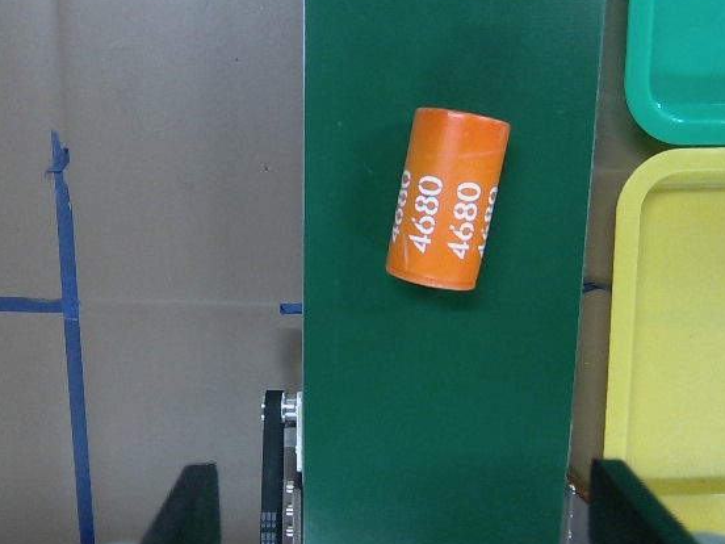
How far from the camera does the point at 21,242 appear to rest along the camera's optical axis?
1.279 ft

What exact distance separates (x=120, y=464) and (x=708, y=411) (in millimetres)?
401

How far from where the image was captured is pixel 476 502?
34.8 cm

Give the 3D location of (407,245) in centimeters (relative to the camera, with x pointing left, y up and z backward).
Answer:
(-2.2, 1.3, -29.9)

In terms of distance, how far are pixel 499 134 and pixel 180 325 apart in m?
0.24

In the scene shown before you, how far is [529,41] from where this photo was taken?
0.30 metres

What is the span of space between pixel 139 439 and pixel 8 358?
10.3 centimetres

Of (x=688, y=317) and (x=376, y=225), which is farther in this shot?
(x=688, y=317)

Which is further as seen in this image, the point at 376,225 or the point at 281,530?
the point at 281,530

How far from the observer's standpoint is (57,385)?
41.0cm

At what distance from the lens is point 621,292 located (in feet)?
1.20

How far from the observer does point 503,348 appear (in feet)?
1.08

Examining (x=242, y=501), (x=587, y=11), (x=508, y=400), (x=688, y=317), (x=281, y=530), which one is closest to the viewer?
(x=587, y=11)

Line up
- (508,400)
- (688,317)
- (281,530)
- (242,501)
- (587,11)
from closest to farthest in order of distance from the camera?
(587,11), (508,400), (281,530), (688,317), (242,501)

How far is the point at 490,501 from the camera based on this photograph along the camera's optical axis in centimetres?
34.8

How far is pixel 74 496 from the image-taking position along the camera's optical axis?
427 mm

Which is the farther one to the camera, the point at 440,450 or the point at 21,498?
the point at 21,498

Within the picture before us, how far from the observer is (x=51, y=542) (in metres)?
0.43

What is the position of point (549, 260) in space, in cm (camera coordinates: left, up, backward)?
(-9.8, 0.6, -31.9)

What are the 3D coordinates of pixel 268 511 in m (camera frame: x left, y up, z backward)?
(0.055, -0.141, -0.362)

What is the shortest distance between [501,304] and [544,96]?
0.11 metres

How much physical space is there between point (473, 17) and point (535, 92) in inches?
1.89
